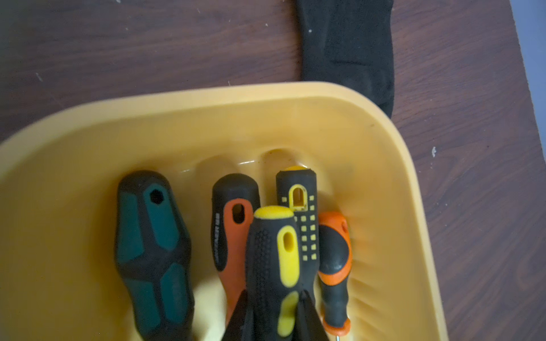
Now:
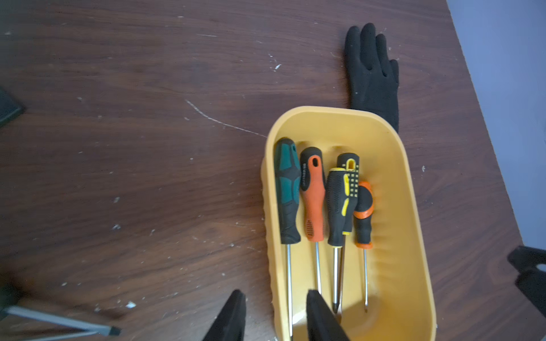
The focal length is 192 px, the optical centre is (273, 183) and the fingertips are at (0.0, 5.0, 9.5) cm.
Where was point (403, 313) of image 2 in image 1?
out of view
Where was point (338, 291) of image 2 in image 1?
out of view
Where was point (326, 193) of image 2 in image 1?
[246, 288]
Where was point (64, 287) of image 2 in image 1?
out of view
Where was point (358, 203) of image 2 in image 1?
[323, 259]
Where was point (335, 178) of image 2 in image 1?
[263, 243]
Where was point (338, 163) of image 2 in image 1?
[278, 192]
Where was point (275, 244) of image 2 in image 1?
out of view
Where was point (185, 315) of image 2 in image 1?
out of view
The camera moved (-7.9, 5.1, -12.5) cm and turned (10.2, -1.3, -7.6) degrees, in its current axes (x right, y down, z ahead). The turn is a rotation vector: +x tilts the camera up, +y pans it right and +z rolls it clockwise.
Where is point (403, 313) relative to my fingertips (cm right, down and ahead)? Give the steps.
In image 1: out of view, so can't triangulate
Depth by eye ≈ 21.5 cm
Right of the camera ≈ 14.6 cm
Down from the camera ≈ 13.6 cm
From the fingertips = (right, down, depth) - fingertips = (14.6, 13.6, 21.5) - (0.0, 5.0, 9.5) = (14.6, 8.6, 12.0) cm
Would closing now pinch that exact spot? no
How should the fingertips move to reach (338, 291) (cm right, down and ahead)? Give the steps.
In image 1: out of view, so can't triangulate
Depth by eye ≈ 23.1 cm
Right of the camera ≈ 7.8 cm
Down from the camera ≈ 12.1 cm
From the fingertips = (right, down, depth) - fingertips = (7.8, 12.1, 23.1) - (0.0, 5.0, 9.5) = (7.8, 7.1, 13.6) cm
Would closing now pinch that exact spot? no
